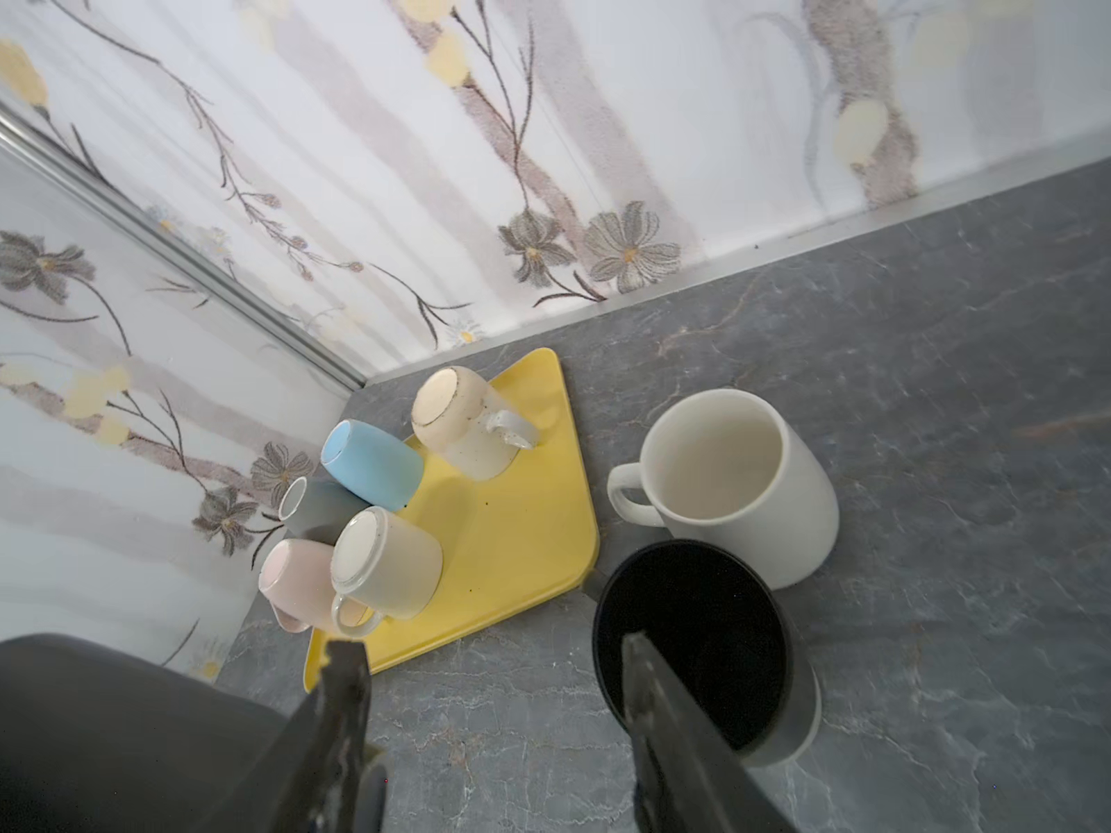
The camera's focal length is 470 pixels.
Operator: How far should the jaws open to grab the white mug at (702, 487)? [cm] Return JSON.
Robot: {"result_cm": 7.7}
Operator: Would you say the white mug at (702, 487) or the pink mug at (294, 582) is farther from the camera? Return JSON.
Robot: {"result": "pink mug"}
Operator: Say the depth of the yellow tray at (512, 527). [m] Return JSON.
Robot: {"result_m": 0.449}
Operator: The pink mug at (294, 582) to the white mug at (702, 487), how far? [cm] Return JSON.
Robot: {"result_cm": 40.5}
